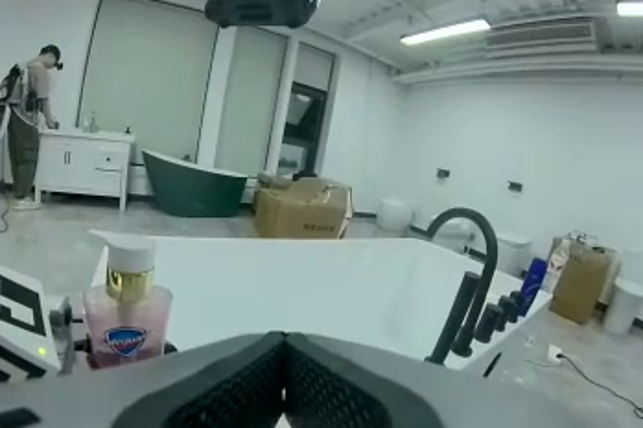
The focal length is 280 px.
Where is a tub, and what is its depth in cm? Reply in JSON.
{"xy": [185, 189], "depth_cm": 293.1}
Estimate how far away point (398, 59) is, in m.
4.125
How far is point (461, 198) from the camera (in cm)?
366.0
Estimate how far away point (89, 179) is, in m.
2.610
